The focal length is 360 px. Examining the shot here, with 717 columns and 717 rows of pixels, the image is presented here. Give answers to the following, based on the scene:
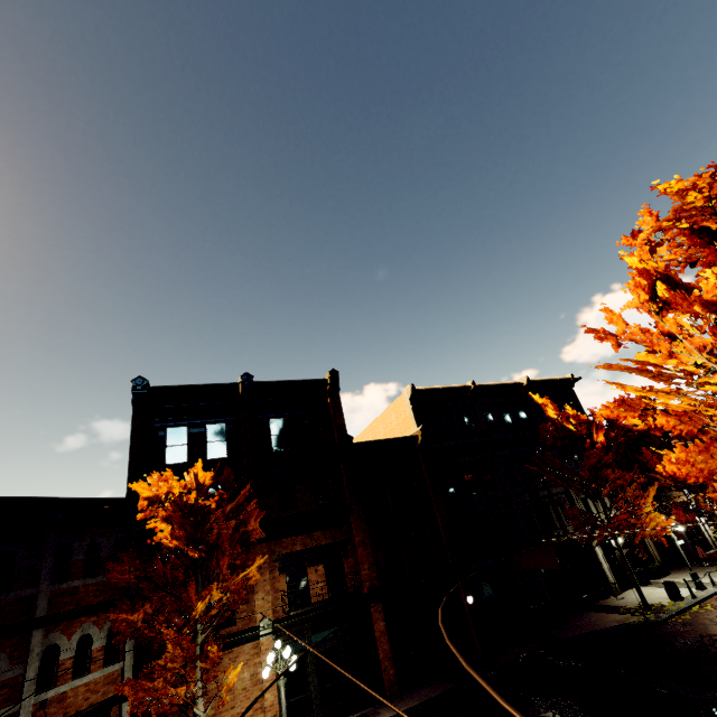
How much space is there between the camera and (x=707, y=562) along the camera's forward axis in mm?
23859

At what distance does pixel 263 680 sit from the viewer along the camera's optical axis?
14055mm

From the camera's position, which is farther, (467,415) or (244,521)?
(467,415)

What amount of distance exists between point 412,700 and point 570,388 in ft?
79.3

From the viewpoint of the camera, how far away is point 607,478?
835 inches

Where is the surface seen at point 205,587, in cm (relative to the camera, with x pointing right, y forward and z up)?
(-526, 1234, -788)

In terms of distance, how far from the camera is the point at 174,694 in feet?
34.2

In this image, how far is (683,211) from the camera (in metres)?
13.1

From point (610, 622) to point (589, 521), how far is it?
4906mm

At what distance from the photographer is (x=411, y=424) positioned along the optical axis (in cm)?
2352

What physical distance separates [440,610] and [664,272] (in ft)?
25.8

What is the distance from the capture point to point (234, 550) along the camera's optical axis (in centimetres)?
1338

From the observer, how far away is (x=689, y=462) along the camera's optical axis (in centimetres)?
618

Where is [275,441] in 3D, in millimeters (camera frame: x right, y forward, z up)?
(-4474, 19219, -4474)

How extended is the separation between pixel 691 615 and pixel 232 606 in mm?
20719

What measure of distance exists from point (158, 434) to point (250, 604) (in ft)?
28.7

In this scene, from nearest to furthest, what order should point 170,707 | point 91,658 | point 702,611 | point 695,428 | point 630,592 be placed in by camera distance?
point 695,428
point 170,707
point 91,658
point 702,611
point 630,592

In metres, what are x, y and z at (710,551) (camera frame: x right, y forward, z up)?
(25.97, 26.42, -14.24)

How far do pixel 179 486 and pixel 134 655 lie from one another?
7.38m

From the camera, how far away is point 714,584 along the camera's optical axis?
62.7 ft

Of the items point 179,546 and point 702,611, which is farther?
point 702,611

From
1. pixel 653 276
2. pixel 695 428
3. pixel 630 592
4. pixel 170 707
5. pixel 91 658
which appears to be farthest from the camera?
pixel 630 592

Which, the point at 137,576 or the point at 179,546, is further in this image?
the point at 179,546
